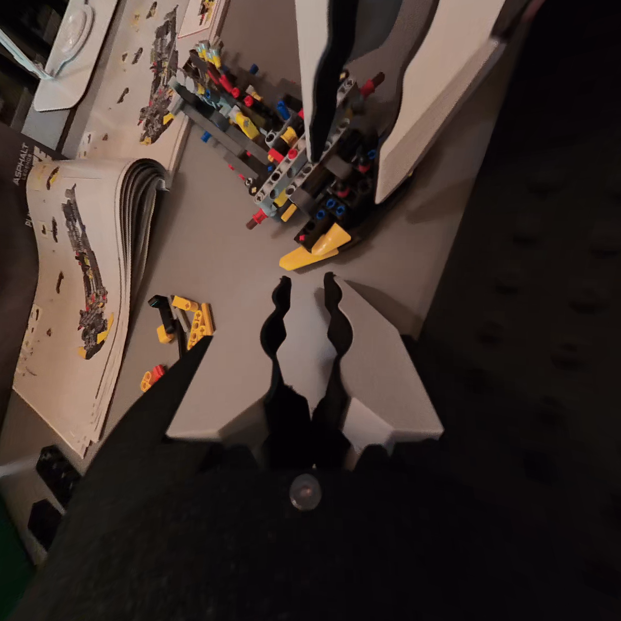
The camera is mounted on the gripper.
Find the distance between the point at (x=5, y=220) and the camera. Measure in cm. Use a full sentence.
The point at (x=5, y=220) lies at roughly 29.1 centimetres from the camera.
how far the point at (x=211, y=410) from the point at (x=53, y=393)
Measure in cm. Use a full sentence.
The 3D distance between the point at (x=211, y=410) and the point at (x=53, y=393) comes to 31.5 centimetres.
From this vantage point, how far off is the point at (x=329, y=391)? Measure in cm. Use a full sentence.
Along the camera's viewing axis, the point at (x=329, y=391) is 14.9 centimetres out.
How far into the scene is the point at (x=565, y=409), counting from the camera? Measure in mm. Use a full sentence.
The point at (x=565, y=409) sits 92 millimetres from the camera.
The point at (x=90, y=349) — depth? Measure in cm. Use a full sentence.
The camera is separated from the point at (x=90, y=349) by 25.2 centimetres.
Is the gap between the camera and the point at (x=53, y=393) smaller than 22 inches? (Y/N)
Y
